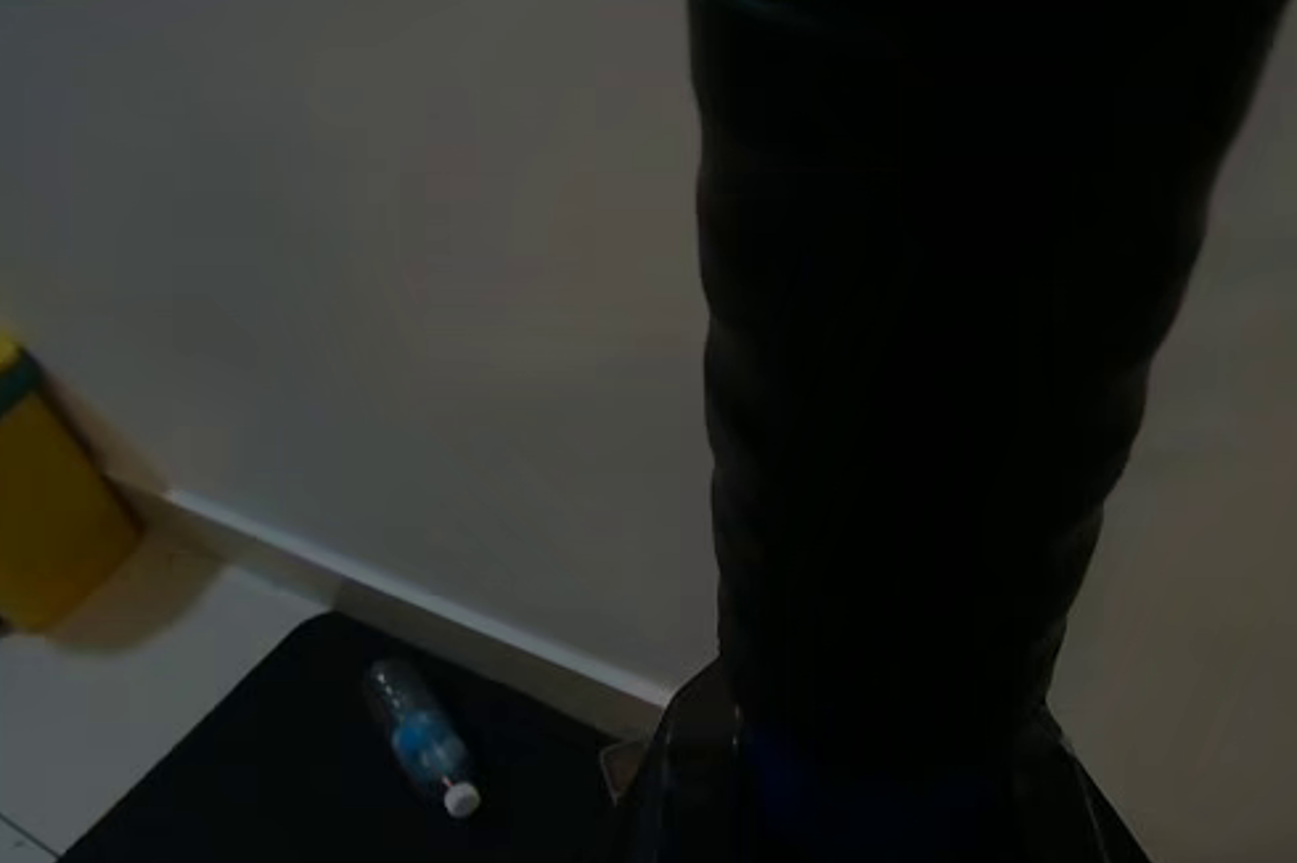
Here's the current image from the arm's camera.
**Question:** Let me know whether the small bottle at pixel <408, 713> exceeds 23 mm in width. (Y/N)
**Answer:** Y

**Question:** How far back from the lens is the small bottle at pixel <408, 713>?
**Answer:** The depth of the small bottle at pixel <408, 713> is 99.4 cm.

